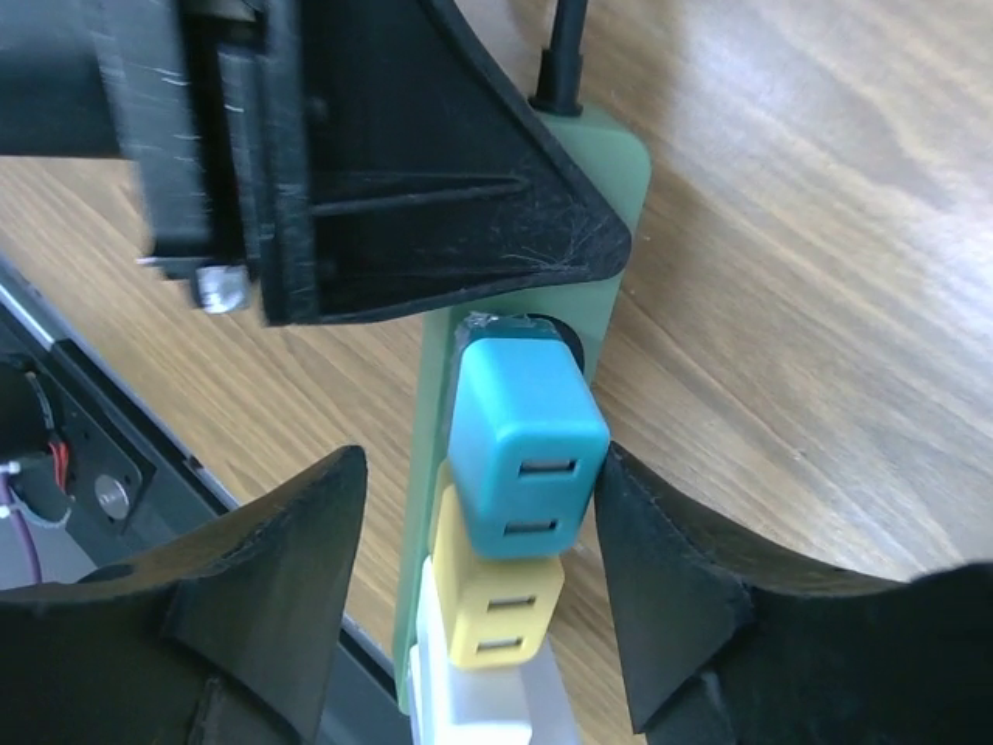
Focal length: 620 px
Input: Roughly where is the yellow plug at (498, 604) relative to the camera, in mm? Use x forward, y right, z up for the axes and give x, y, z.
Output: 150, 0, -56
Input: Output the position of the teal adapter minus the position of the fingertips, along camera axes x forward, y right, z up, in mm.
Output: -27, 11, 8
